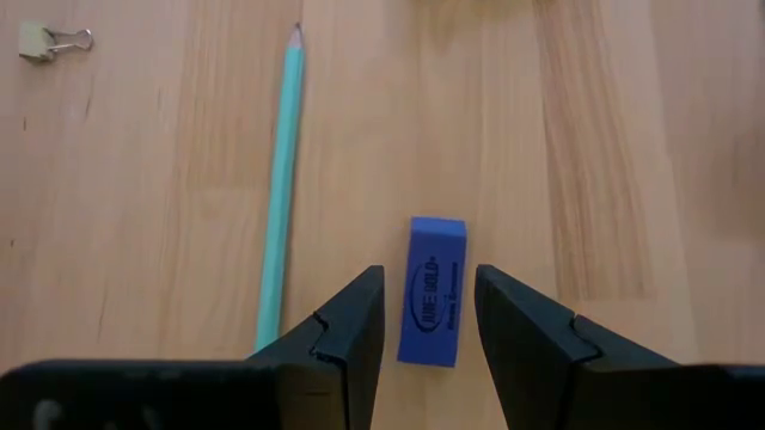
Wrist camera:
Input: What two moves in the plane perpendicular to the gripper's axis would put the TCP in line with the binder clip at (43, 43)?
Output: 15.0 cm left / 6.9 cm up
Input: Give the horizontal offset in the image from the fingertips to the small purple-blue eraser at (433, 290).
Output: 0.6 cm right
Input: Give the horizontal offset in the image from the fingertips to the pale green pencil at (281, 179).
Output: 5.0 cm left
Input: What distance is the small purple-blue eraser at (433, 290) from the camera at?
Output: 13.6 cm
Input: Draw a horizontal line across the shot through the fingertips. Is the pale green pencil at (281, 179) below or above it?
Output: above
